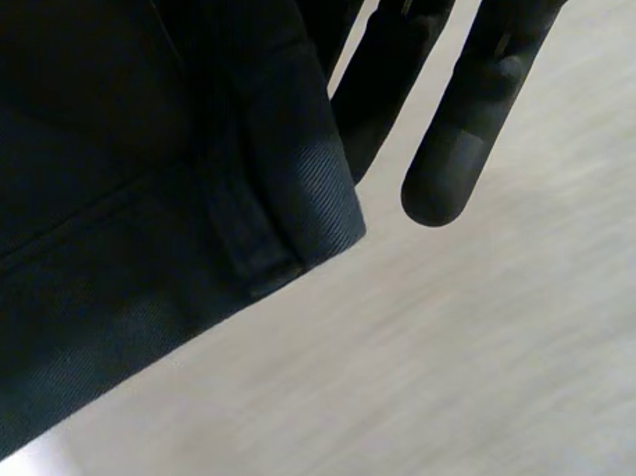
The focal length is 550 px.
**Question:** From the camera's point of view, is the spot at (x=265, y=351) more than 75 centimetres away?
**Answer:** No

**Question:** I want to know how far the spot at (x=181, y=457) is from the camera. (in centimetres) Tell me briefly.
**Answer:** Approximately 54.9 centimetres.

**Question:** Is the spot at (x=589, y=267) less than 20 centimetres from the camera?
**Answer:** No

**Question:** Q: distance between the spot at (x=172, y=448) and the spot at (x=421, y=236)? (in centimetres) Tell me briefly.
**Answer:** 32.4 centimetres

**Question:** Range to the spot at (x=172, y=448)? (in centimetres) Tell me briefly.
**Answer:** Looks like 54.9 centimetres.

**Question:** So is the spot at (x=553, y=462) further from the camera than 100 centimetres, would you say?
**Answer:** No

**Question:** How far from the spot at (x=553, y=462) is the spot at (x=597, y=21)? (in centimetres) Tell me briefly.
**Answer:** That's roughly 40.1 centimetres.

